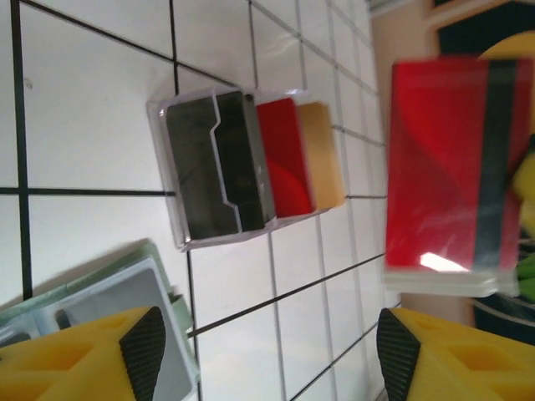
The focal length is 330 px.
**Give the vertical distance between the gripper's pointing direction and the red credit card at (460, 121) in the hand-mounted camera view. (in mm) Just the number. Count up as positive.**
43

**In which lateral direction, left or right, does the red credit card at (460, 121) sit relative to the gripper?**
right

**How far in front of the end effector tip, along its axis, is the red credit card at (460, 121) (mm)? Just the number.**
63

